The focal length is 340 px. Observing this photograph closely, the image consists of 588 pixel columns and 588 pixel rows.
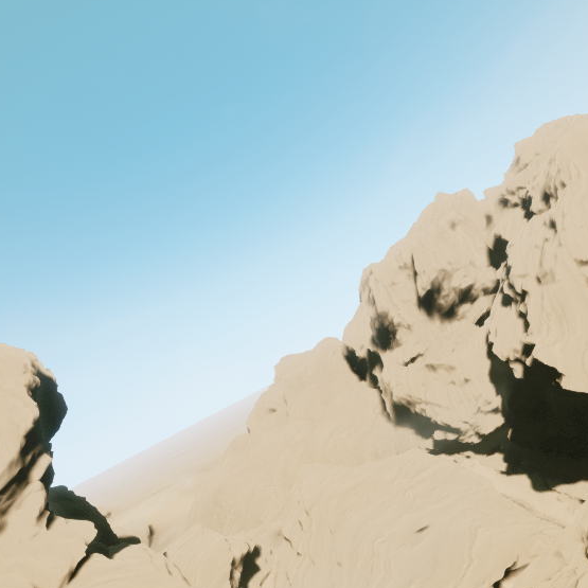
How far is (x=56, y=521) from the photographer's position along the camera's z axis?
2737cm

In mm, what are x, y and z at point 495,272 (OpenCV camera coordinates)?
(39839, -4246, 69490)

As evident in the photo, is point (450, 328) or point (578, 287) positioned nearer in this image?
point (578, 287)

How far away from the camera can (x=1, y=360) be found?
30.7 meters

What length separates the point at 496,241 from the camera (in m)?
70.0

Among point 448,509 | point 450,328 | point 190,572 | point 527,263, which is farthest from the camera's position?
point 450,328

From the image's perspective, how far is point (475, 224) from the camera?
73.6m

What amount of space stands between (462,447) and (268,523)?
4077 cm

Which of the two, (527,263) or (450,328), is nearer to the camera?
(527,263)

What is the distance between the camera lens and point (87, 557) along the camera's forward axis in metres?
26.6

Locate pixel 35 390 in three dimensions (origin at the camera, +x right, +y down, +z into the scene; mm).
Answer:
(-25543, 9508, 32325)

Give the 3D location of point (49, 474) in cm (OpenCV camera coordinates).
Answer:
(-2159, 1585, 2902)

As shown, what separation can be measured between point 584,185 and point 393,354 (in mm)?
40678

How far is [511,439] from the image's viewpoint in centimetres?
5505

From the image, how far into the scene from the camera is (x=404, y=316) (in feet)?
223

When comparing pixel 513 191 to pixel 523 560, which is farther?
pixel 513 191

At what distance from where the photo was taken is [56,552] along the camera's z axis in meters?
25.0

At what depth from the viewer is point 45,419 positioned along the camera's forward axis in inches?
1360

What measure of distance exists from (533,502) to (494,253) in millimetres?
45591

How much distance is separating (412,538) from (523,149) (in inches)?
2968

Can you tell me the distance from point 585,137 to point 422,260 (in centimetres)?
2859

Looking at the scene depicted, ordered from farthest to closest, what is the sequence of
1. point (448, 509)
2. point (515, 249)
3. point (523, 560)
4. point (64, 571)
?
point (515, 249) → point (448, 509) → point (523, 560) → point (64, 571)

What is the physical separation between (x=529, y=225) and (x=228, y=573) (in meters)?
68.4
